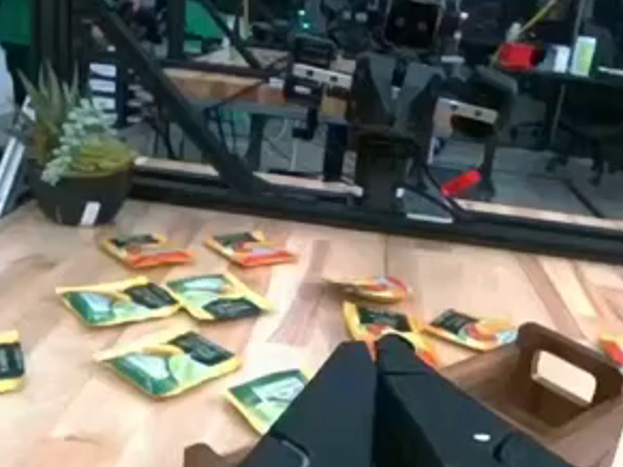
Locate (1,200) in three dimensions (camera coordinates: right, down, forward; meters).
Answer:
(-0.301, -0.032, 0.678)

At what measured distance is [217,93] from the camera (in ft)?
5.79

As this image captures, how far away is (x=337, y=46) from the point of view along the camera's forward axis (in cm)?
58.6

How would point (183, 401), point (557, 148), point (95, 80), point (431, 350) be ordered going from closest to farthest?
point (183, 401), point (431, 350), point (95, 80), point (557, 148)

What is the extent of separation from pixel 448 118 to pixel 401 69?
6.0 centimetres

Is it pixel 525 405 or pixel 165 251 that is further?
pixel 165 251

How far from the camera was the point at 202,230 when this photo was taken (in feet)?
2.31

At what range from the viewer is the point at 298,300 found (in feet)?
1.85

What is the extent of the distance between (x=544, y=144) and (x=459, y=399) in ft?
15.60

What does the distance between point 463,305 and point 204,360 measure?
0.799 ft

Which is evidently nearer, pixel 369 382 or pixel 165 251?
pixel 369 382

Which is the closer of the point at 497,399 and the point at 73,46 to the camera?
the point at 497,399

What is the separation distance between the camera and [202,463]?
26.8 centimetres

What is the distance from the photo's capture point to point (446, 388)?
0.09 m

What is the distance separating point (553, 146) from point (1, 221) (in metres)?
4.34

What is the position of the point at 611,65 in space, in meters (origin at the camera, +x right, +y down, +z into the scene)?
(1.841, -1.030, 4.297)

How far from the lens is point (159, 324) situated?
50.2 cm

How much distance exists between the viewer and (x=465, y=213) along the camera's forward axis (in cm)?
78.6

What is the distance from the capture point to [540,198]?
3964 millimetres

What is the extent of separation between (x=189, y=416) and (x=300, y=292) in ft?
0.66

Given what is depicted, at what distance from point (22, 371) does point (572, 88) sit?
4443 millimetres

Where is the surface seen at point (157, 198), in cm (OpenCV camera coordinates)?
(-17.0, -3.8, 77.3)

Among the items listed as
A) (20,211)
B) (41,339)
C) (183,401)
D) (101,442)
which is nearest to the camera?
(101,442)
